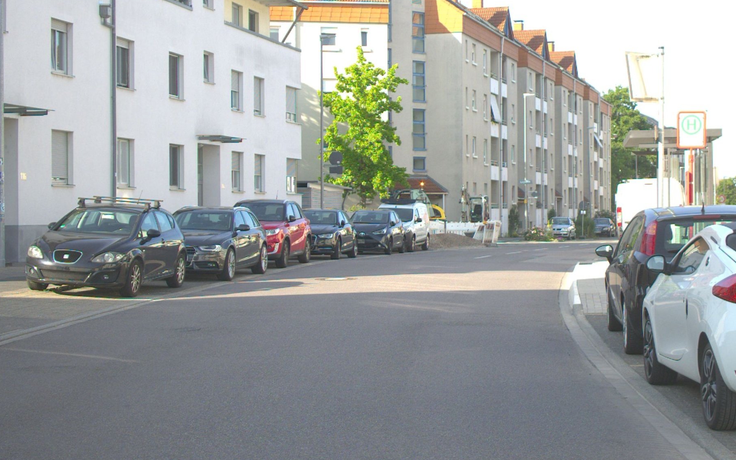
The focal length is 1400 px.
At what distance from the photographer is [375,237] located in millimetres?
44297

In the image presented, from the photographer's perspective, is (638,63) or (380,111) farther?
(380,111)

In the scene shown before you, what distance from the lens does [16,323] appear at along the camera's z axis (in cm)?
1732

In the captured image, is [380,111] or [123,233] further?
[380,111]

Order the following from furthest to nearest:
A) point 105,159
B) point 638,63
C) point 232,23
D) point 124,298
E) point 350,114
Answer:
point 350,114, point 232,23, point 105,159, point 124,298, point 638,63

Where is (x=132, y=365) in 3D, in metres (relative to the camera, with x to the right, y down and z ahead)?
(-2.16, 1.24, 12.84)

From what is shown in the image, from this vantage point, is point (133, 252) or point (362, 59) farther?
point (362, 59)

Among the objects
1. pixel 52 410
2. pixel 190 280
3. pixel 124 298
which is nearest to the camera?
pixel 52 410

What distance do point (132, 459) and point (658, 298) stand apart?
202 inches

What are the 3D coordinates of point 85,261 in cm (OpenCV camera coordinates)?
(-436, 49, 2165)

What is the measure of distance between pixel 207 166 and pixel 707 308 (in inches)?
1388

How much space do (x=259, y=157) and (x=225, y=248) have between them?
864 inches

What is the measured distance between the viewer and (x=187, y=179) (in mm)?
42815

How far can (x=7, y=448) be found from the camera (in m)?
8.61

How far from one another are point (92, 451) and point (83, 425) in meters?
1.03

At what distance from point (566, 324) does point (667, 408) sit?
282 inches

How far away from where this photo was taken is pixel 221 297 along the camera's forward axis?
71.5 ft

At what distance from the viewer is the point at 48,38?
33647 mm

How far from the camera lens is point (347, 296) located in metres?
21.7

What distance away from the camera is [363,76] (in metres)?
72.5

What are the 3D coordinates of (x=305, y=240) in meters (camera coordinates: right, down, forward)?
(-1.50, 0.26, 33.87)

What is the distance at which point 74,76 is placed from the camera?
3506 cm

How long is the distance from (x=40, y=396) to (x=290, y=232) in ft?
71.4
